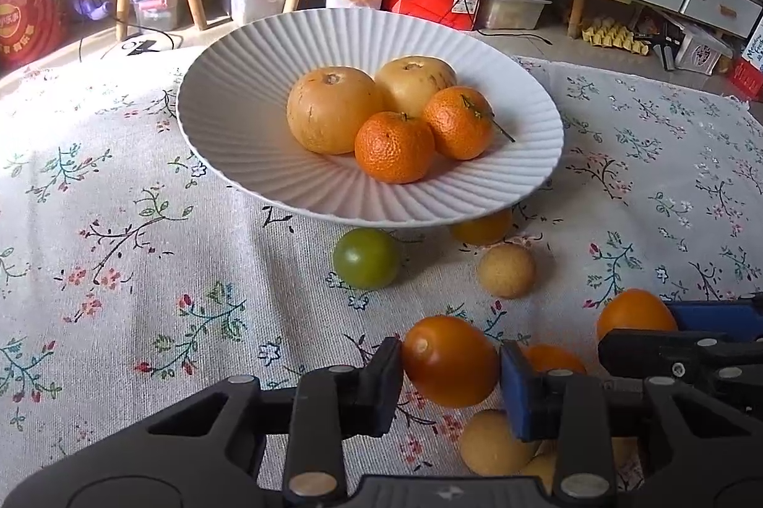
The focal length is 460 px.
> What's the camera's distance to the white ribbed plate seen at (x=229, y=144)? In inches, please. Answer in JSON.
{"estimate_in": 7.3}
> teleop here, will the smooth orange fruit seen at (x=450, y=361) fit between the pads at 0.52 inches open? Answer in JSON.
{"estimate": false}
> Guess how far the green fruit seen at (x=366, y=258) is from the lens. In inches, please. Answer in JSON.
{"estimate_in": 6.9}
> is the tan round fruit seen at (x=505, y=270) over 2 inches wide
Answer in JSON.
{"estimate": false}
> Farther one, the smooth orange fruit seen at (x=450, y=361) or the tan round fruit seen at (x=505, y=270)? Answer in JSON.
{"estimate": "tan round fruit"}
